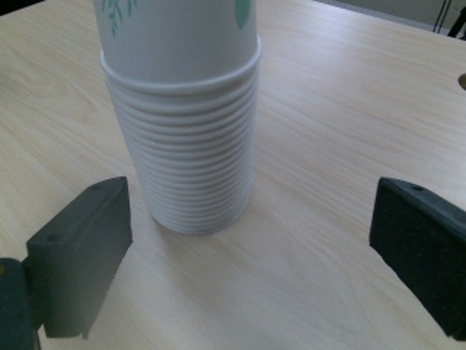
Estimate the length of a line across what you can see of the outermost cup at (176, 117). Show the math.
True size ~ 6.5 cm
Edge pixels: (117, 117), (254, 117)
Size in the image = 254 - 117 = 137 px
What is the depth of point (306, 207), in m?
0.21
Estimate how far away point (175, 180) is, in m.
0.16
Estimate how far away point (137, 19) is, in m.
0.11
